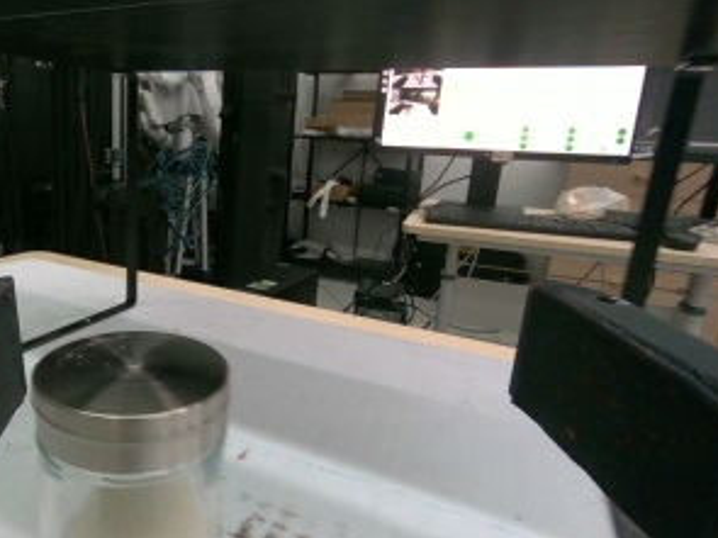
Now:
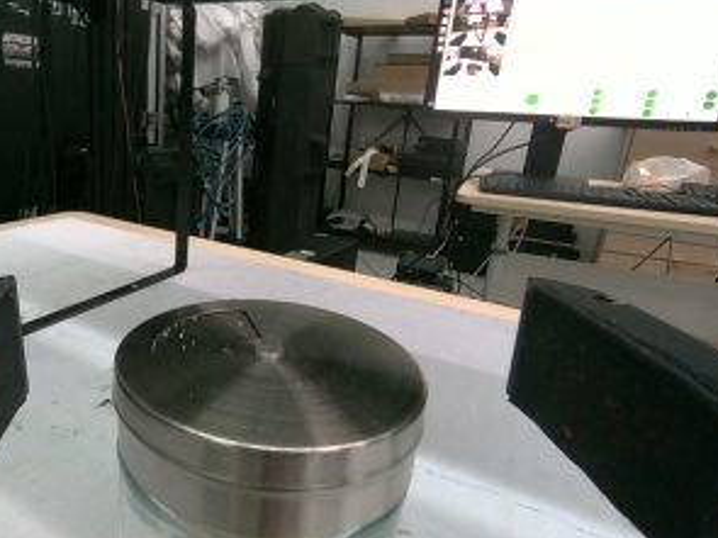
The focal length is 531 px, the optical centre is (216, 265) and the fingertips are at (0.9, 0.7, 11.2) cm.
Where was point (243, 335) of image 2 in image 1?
[117, 355]
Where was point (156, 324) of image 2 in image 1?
[65, 350]
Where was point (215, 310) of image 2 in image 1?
[103, 339]
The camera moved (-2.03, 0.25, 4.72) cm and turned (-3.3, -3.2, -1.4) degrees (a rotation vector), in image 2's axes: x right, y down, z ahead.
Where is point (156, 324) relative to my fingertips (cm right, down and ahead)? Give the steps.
Same point in image 1: (65, 350)
Lens distortion: small
Corrected for the turn = (65, 350) rotated by (3.3, 3.2, 1.4) degrees = (96, 315)
Shift in x = 96 - 156 = -60 px
Pixels from centre = 96 - 216 = -120 px
Depth = (focal length × move right - pixels from centre × move ahead) / shift = (531 × (-2.03) - (-120) × 4.72) / (-60) = (-1077.93 - (-566.4)) / (-60) = -511.53 / (-60) = 8.5 cm
Right of the camera = (x - centre x) × depth / focal length = (156 - 216) × 8.5 / 531 = -1.0 cm
Down from the camera = (y - centre y) × depth / focal length = (324 - 265) × 8.5 / 531 = 0.9 cm
Offset = (right, down, depth) - fingertips = (-1.0, 0.9, 8.5) - (0.9, 0.7, 11.2) = (-1.9, 0.2, -2.7) cm
Would closing now pinch that exact spot? maybe
